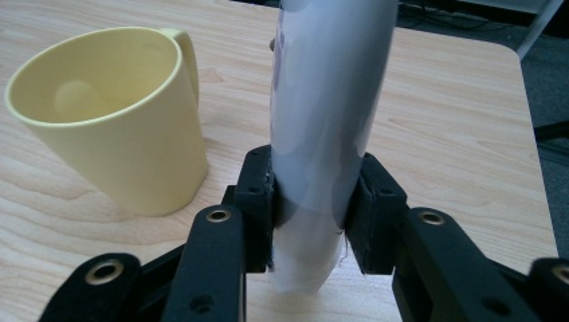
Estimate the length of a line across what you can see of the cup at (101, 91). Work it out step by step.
Real span ≈ 10.5 cm
Edge pixels: (95, 32), (114, 200)
Span in pixels = √((114 - 95)² + (200 - 32)²) = 169 px
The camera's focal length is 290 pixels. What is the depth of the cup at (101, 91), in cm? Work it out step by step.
Depth = focal length × real span / span in pixels = 290 × 10.5 / 169 = 18.0 cm
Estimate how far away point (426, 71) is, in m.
0.310
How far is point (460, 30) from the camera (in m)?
1.584
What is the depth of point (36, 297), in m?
0.178
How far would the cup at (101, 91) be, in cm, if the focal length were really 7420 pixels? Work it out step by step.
Depth = focal length × real span / span in pixels = 7420 × 10.5 / 169 = 461.0 cm
